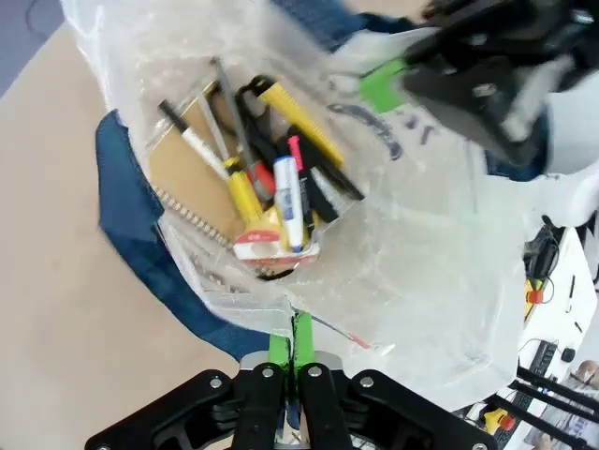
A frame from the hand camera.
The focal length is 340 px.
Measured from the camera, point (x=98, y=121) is 32.0 cm away.
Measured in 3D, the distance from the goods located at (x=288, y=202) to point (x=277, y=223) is 2.7 cm.
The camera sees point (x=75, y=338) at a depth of 34.1 cm.
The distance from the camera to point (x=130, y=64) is 31.9 cm.
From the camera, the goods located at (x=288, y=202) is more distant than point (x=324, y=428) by 27.4 cm.
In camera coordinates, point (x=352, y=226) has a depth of 43.1 cm.
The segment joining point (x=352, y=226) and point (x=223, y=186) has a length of 17.0 cm.
